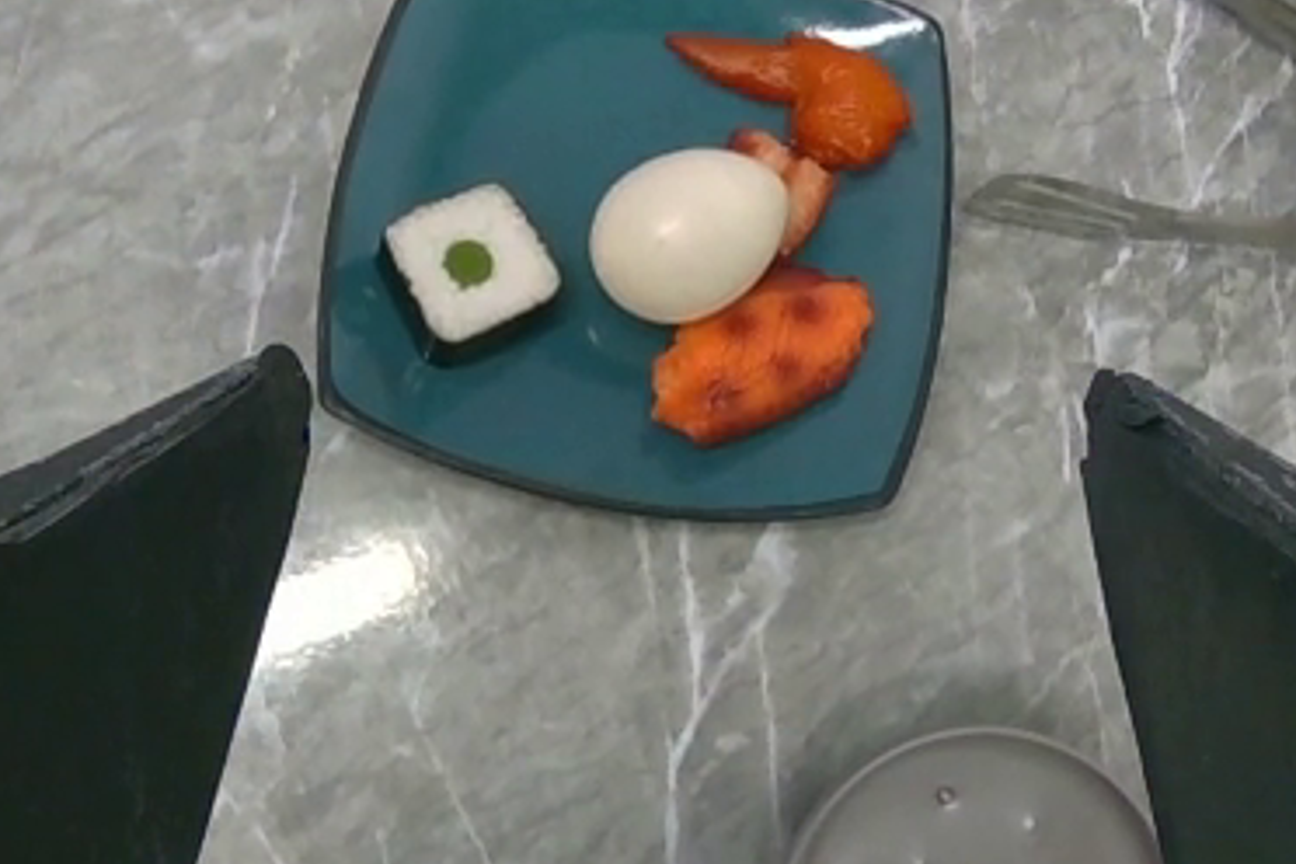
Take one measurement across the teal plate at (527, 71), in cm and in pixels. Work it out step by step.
True span ≈ 18.7 cm
Edge pixels: (346, 156), (944, 292)
Span in pixels = √((944 - 346)² + (292 - 156)²) = 613 px
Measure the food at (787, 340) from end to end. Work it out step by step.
True span ≈ 7.5 cm
Edge pixels: (657, 420), (865, 293)
Span in pixels = √((865 - 657)² + (420 - 293)²) = 244 px
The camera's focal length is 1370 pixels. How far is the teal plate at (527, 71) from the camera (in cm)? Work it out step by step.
Distance from the camera = focal length · true span / span in pixels = 1370 · 18.7 / 613 = 41.8 cm
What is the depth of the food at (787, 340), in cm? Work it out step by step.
Distance from the camera = focal length · true span / span in pixels = 1370 · 7.5 / 244 = 42.1 cm
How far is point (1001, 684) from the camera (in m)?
0.412
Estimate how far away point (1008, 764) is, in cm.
38.1
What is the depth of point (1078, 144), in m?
0.481
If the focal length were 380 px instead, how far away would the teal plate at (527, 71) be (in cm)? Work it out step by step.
Distance from the camera = focal length · true span / span in pixels = 380 · 18.7 / 613 = 11.6 cm
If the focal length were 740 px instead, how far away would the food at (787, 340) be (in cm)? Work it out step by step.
Distance from the camera = focal length · true span / span in pixels = 740 · 7.5 / 244 = 22.7 cm
